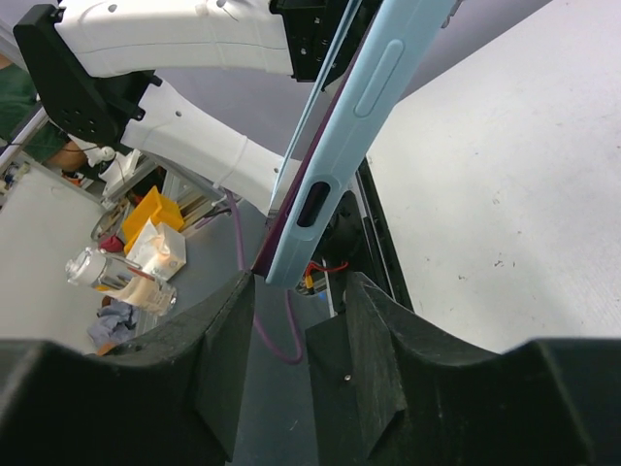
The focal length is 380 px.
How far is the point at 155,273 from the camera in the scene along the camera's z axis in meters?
0.823

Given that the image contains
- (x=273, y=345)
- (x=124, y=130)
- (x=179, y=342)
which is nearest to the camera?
(x=179, y=342)

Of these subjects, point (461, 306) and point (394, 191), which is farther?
point (394, 191)

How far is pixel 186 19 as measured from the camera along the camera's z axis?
0.882 feet

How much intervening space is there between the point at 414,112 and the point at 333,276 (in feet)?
1.013

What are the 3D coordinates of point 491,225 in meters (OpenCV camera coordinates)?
(0.215, -0.007, 0.447)

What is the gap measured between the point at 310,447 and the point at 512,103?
0.516 meters

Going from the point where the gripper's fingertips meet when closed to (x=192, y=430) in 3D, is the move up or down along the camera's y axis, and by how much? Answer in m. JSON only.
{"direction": "down", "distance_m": 0.017}

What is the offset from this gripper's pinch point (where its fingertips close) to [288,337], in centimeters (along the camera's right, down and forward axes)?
(-2.6, 13.6, 40.9)

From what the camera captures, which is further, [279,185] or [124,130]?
[279,185]

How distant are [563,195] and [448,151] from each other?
0.171m

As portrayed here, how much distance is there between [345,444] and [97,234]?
9.542ft

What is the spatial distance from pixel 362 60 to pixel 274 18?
0.203 m

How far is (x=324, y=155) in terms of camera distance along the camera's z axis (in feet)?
0.316

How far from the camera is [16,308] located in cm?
212.4

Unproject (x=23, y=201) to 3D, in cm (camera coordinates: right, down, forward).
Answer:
(-188.1, -20.0, 249.5)

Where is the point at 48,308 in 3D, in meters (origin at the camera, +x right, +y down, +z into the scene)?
(-1.562, 0.459, 2.266)

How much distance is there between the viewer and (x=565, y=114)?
459mm

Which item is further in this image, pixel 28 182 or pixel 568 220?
pixel 28 182

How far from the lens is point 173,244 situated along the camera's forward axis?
0.844 metres

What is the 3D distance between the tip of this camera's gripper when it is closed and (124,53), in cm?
26.1

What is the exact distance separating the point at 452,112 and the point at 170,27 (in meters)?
0.443

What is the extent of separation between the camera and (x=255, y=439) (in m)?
0.504

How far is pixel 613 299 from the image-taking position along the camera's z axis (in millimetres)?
339

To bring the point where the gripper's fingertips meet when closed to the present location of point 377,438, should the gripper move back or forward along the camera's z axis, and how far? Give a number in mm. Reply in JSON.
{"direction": "back", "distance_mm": 69}

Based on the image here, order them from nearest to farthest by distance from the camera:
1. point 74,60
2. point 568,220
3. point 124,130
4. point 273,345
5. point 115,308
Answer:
1. point 74,60
2. point 124,130
3. point 568,220
4. point 273,345
5. point 115,308

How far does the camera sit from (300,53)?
0.868 ft
